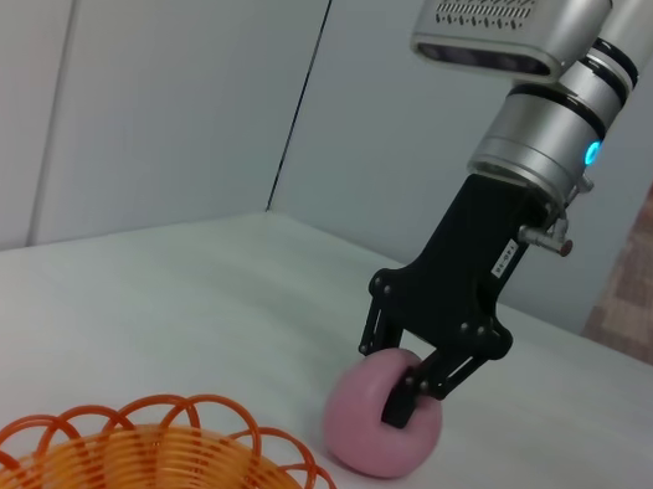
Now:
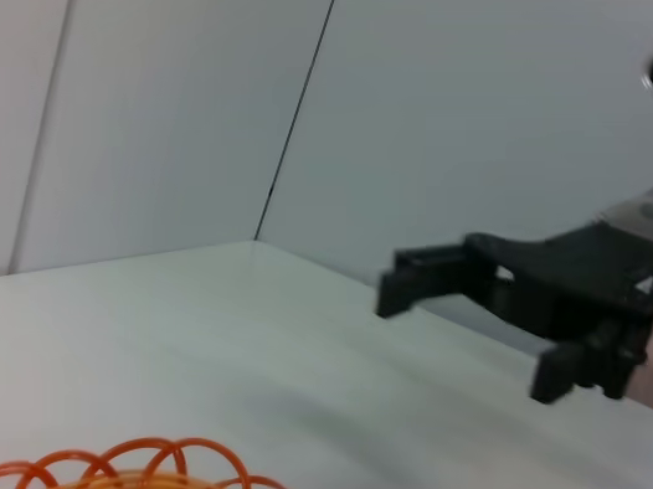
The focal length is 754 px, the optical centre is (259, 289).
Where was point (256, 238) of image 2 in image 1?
[268, 209]
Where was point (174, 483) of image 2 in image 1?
[188, 435]
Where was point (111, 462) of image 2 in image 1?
[128, 416]
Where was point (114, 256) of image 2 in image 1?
[129, 227]
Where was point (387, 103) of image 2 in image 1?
[395, 69]
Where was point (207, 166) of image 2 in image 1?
[217, 137]
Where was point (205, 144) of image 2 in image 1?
[214, 115]
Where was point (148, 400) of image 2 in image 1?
[164, 362]
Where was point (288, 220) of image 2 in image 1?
[299, 189]
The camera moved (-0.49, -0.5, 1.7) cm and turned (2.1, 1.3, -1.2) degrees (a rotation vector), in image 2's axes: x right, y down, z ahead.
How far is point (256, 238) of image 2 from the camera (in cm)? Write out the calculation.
In image 1: (268, 209)
Lens distortion: small
Without the rotation = (268, 209) rotated by (-2.1, -1.3, 1.2) degrees = (252, 237)
Shift in x = 252 − 256 = -4 px, too small to triangulate
Estimated depth ≈ 93.4 cm
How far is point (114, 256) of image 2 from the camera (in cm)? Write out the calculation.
In image 1: (129, 227)
Lens distortion: small
Without the rotation = (129, 227) rotated by (-2.1, -1.3, 1.2) degrees = (113, 252)
Shift in y = 252 − 256 = -4 px, too small to triangulate
Estimated depth ≈ 68.5 cm
